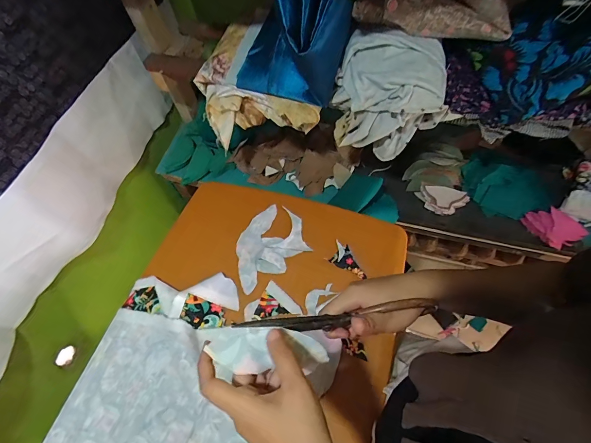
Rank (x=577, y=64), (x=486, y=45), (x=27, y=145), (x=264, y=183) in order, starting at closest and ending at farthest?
(x=577, y=64) → (x=486, y=45) → (x=27, y=145) → (x=264, y=183)

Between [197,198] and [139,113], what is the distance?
0.35m

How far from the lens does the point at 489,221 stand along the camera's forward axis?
0.73m

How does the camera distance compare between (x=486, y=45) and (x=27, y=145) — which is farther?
(x=27, y=145)

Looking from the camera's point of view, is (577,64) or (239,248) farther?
(239,248)

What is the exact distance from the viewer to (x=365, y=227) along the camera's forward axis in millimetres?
655

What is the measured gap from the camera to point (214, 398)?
255 millimetres

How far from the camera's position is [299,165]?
0.84 metres

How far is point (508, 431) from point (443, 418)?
0.07 m

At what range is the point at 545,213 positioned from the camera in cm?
71.8

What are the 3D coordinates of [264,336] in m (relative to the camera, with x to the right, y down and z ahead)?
(-0.028, 0.104, 0.297)

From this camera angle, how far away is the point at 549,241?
27.50 inches

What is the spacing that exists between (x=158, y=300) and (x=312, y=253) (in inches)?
11.88

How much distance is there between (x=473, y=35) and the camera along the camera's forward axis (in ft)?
1.75

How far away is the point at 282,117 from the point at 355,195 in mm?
263

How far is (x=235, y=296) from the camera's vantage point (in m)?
0.60

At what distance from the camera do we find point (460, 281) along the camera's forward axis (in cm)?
33.8

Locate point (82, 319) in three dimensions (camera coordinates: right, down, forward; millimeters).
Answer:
(-556, 257, 855)

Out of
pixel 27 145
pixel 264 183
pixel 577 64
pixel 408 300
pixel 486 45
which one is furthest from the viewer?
pixel 264 183

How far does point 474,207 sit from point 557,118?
0.26 meters

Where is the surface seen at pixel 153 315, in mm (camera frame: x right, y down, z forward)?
(-260, 173, 599)

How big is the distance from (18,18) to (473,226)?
0.95m

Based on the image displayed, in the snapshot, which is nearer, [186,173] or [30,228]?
[30,228]
